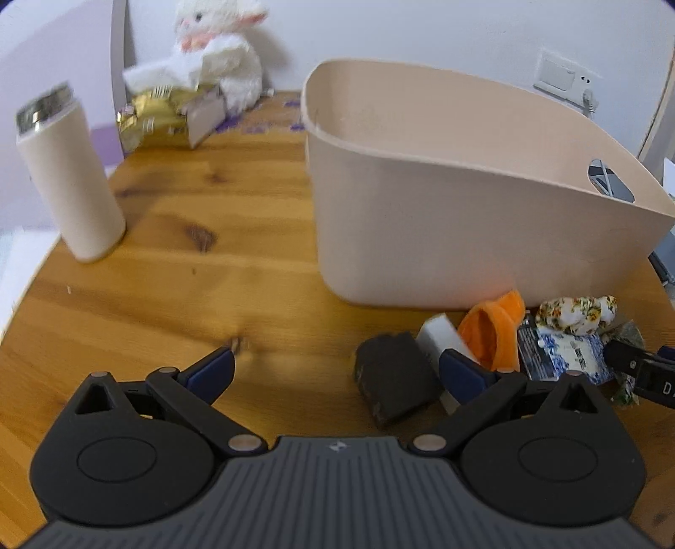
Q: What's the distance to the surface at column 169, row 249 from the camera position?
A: 23.9 centimetres
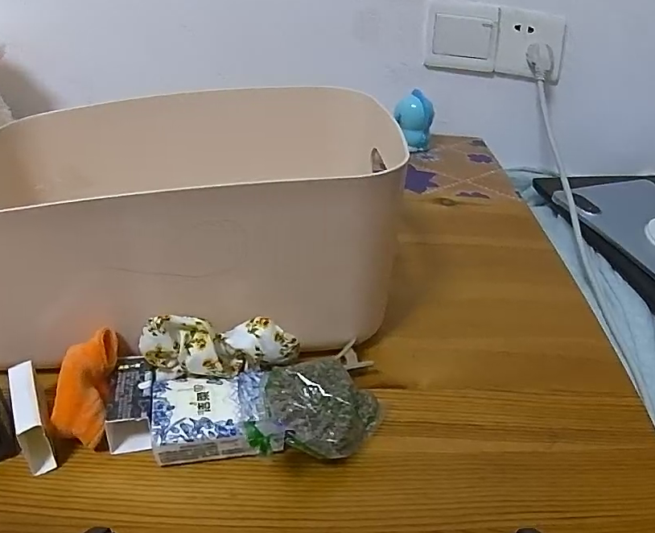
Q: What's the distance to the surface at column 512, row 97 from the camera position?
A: 72.8 centimetres
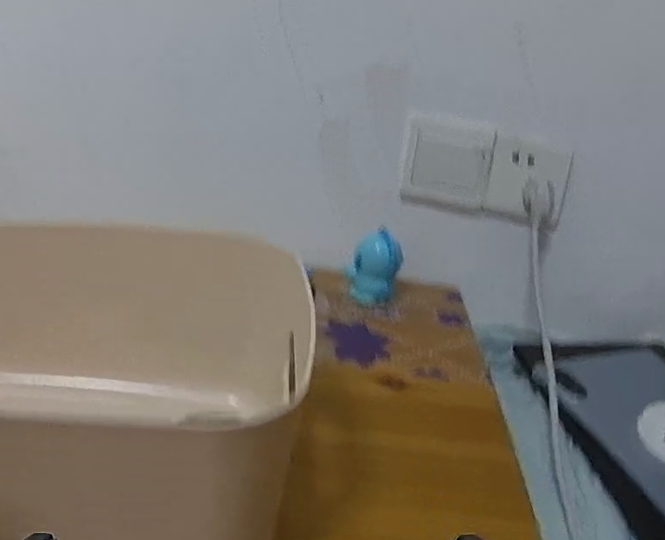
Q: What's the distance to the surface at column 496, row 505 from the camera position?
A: 37.0 centimetres
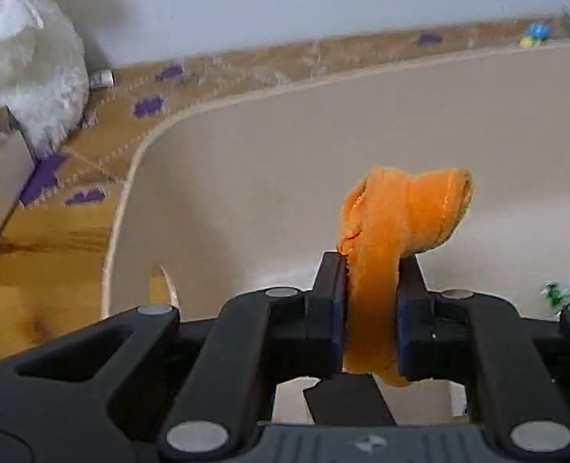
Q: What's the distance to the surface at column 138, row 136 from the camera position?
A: 47.4 centimetres
